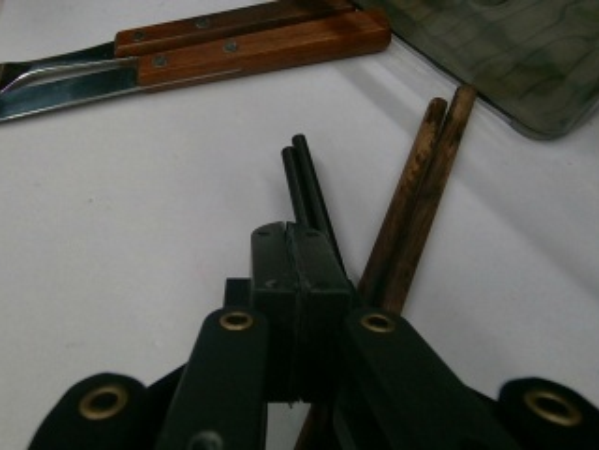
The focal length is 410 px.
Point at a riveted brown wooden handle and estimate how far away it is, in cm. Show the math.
Pixel: (347, 34)
Edges: (138, 71), (387, 27)
Size in the image = sqrt((387 - 138)^2 + (71 - 27)^2) = 253 px
True size: about 9.5 cm
Distance = focal length * true size / size in the image = 410 * 9.5 / 253 = 15.4 cm
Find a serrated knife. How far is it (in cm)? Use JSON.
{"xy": [248, 42], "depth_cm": 15.5}
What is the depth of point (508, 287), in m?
0.110
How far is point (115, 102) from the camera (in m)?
0.160
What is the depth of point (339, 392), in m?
0.070
